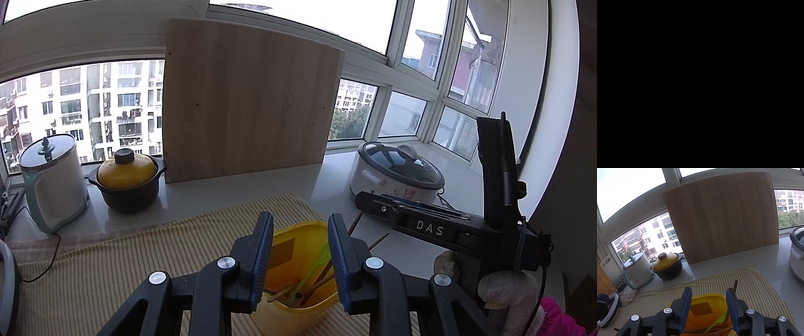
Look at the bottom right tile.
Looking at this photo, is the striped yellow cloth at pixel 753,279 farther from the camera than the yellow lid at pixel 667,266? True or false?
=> False.
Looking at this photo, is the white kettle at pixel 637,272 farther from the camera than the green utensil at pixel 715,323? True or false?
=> True.
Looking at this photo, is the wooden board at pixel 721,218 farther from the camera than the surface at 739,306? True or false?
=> True.
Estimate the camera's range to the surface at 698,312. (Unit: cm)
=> 24.6cm.
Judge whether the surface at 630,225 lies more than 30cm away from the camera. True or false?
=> True.
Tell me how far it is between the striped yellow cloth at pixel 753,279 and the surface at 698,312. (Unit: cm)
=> 24.9cm.
